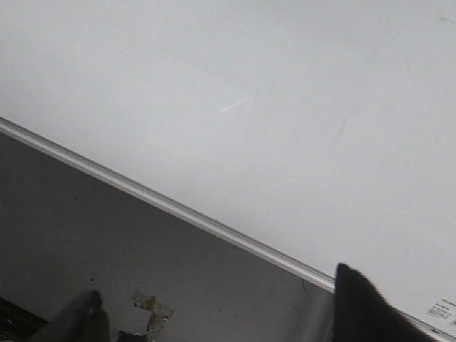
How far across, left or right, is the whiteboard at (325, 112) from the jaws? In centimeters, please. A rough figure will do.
8 cm to the right

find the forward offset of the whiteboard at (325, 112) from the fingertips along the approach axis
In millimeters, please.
around 264 mm

